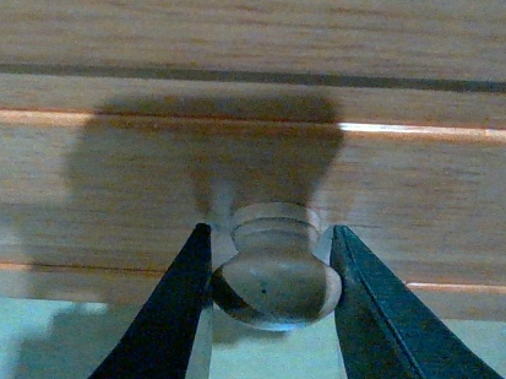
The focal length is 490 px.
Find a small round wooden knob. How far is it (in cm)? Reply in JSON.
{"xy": [272, 270], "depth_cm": 8.3}
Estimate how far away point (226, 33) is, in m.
0.061
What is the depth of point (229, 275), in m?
0.084
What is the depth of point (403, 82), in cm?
6.7
